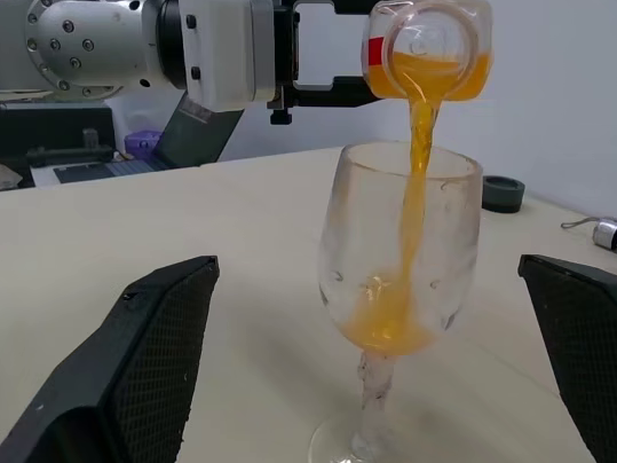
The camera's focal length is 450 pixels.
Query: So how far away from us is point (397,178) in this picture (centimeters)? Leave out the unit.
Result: 17.3
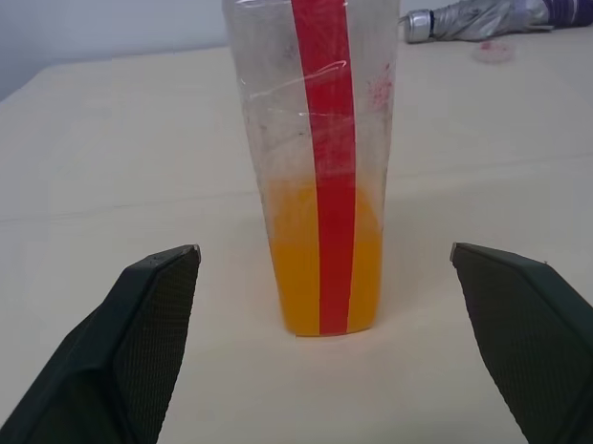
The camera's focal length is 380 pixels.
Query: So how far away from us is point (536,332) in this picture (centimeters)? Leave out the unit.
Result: 6.9
